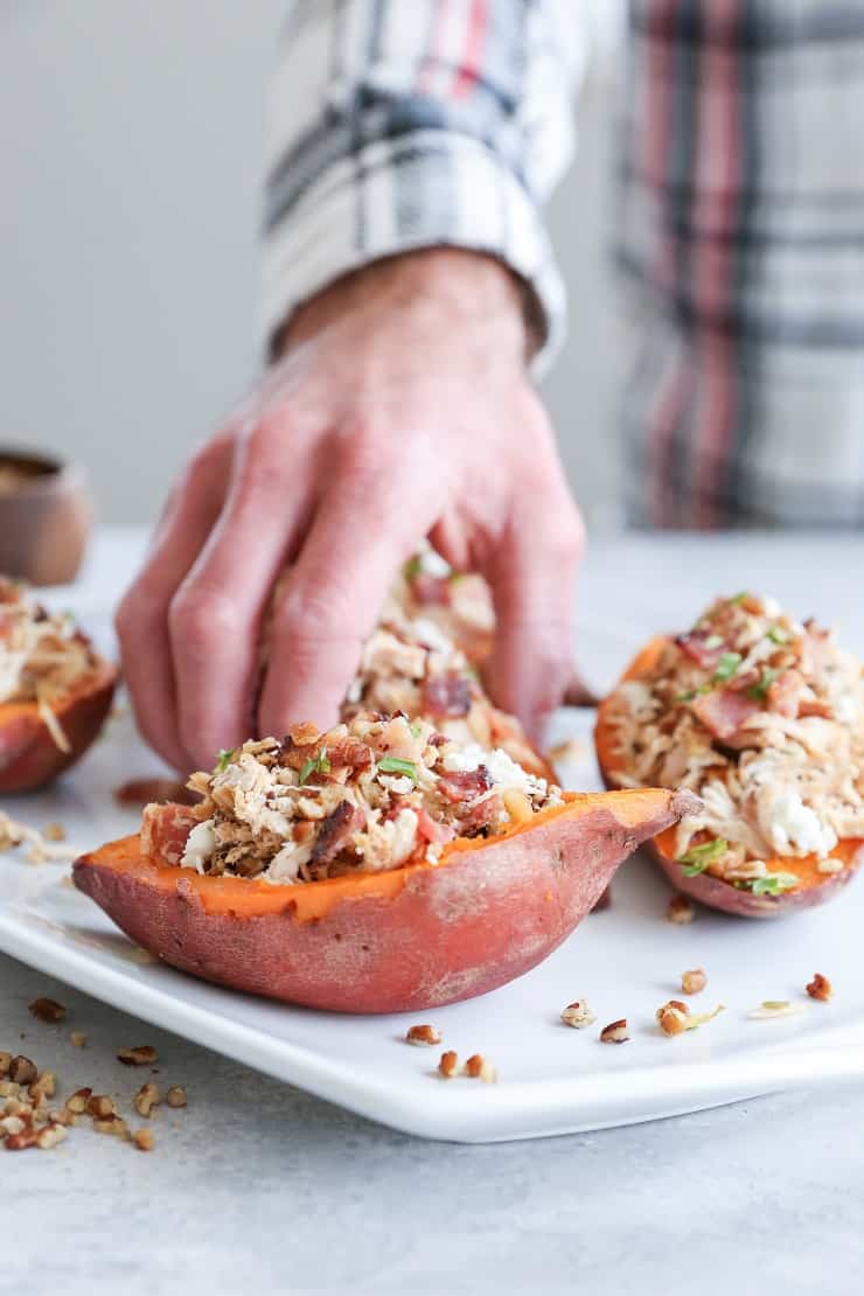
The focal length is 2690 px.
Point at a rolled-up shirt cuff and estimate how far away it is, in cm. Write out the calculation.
Position in the image: (409, 221)
Edge pixels: (269, 223), (543, 225)
Apparent size = √((543 − 269)² + (225 − 223)²) = 274 px
Actual size ≈ 9.0 cm
Depth = focal length × actual size / apparent size = 2690 × 9.0 / 274 = 88.4 cm
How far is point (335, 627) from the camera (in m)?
0.69
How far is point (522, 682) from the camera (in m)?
0.76
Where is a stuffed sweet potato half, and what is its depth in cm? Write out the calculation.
Position in the image: (369, 869)
Edge pixels: (79, 884), (690, 806)
Apparent size = √((690 − 79)² + (884 − 806)²) = 616 px
Actual size ≈ 13.7 cm
Depth = focal length × actual size / apparent size = 2690 × 13.7 / 616 = 59.8 cm
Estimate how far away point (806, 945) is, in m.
0.66
